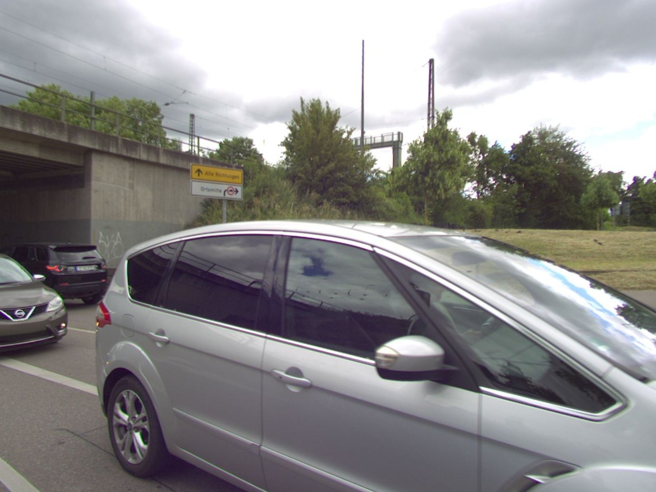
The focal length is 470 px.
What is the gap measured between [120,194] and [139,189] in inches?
40.9

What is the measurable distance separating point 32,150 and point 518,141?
5260 centimetres

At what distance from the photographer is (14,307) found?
21.2 ft

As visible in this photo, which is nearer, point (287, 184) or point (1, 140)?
point (1, 140)

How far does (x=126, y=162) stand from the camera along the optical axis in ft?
63.7

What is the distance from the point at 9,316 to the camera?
6.51 meters

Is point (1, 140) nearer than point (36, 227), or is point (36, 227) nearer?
point (1, 140)

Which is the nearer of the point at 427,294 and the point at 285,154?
the point at 427,294

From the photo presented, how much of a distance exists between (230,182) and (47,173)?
31.0 feet

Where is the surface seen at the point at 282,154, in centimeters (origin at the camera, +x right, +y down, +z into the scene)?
(-252, -485, 2555)

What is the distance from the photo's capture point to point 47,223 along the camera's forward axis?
62.9ft

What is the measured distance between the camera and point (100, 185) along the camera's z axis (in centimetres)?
1830

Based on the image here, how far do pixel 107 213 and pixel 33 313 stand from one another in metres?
12.8

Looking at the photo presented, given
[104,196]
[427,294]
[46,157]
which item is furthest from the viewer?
[104,196]

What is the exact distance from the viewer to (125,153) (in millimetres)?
19029

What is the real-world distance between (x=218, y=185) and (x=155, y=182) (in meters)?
6.94

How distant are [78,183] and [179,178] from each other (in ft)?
15.0

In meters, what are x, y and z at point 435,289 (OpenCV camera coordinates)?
(0.67, 0.26, 2.96)

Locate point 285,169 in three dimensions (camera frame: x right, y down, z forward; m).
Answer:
(-2.38, -4.12, 26.03)

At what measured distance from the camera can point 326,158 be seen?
25313 mm

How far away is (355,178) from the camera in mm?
26764

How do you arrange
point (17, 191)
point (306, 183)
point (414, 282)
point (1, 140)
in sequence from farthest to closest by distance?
point (306, 183)
point (17, 191)
point (1, 140)
point (414, 282)

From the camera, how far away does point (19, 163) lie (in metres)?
17.3
